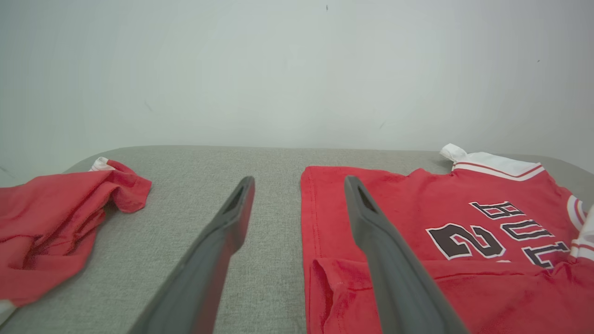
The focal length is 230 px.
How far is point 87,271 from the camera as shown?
0.187m

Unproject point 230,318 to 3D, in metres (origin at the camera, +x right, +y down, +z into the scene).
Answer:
(-0.048, 0.117, 0.165)

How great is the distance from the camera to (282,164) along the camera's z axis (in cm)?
35.8

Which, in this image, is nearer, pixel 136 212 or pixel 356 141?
pixel 136 212

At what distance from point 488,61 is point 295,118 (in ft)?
1.587

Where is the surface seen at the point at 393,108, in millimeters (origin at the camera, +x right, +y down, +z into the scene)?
(246, -133, 561)

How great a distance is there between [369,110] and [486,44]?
0.999ft

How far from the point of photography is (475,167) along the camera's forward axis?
331 millimetres

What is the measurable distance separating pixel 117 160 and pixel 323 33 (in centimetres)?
45.8

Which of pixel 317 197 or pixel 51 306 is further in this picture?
pixel 317 197

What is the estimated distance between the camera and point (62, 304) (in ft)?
0.534

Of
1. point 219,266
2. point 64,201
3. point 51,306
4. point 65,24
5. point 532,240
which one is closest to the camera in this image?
point 219,266

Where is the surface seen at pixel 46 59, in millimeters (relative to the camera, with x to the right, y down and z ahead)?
(-536, -222, 450)

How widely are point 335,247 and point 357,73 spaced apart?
1.407 ft

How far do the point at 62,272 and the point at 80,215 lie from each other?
5.2cm

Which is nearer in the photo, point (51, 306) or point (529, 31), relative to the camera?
point (51, 306)

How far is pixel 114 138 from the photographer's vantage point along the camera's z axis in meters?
0.546

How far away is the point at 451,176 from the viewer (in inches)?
13.14

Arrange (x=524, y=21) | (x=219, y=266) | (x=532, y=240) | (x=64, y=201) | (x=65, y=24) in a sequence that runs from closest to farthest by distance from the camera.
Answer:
(x=219, y=266) → (x=64, y=201) → (x=532, y=240) → (x=65, y=24) → (x=524, y=21)

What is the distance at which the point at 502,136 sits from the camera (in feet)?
2.025

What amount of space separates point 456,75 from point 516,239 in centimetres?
44.5

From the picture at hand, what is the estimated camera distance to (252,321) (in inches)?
6.48

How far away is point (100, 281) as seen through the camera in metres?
0.180
